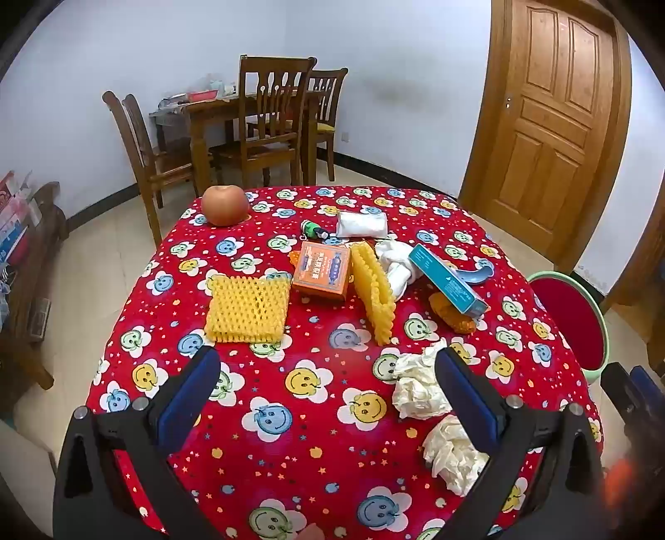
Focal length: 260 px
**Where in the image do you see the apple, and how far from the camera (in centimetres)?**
(225,205), 34.7 centimeters

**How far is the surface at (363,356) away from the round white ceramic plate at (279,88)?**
This photo doesn't show any round white ceramic plate.

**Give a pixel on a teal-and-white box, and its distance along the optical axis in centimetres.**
(447,278), 21.8 centimeters

